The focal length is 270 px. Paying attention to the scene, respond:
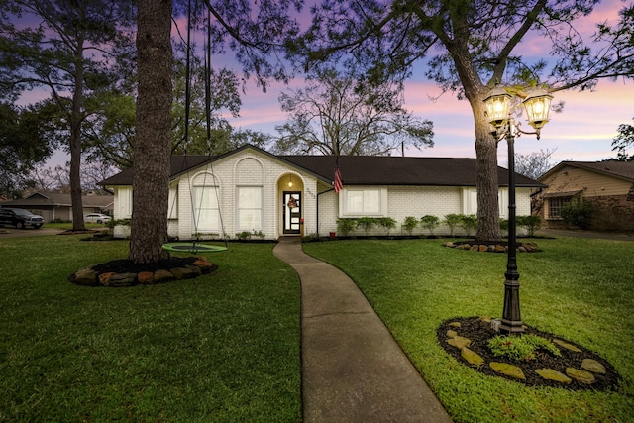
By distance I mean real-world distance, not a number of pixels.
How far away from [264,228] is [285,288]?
758cm

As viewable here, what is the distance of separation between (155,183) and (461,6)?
274 inches

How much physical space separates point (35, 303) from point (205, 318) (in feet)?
9.47

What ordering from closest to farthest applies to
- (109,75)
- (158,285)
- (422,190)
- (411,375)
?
(411,375)
(158,285)
(422,190)
(109,75)

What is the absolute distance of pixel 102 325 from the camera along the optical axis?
3.58 m

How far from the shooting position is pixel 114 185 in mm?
13555

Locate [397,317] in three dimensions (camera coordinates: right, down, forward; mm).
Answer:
(1153, 1513, 3926)

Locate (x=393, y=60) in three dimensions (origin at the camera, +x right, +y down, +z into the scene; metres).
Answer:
(2.29, -4.49, 8.20)

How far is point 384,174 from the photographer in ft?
49.4

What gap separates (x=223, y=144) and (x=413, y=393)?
28027 millimetres

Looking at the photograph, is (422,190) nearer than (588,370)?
No

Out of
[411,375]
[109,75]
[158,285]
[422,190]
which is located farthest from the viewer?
[109,75]

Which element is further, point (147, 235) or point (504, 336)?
point (147, 235)

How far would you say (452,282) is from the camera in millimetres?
5656

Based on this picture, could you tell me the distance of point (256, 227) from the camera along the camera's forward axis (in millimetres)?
12695

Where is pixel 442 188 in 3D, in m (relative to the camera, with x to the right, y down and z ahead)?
(6.71, -1.22, 14.72)

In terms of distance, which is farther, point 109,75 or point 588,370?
point 109,75

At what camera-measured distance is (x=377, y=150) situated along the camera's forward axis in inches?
1054

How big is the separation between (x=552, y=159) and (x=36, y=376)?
185ft

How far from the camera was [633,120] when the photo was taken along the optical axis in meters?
23.5

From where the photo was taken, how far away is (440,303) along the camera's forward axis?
4.45m

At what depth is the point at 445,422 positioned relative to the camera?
207 centimetres

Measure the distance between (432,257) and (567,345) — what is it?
5343mm
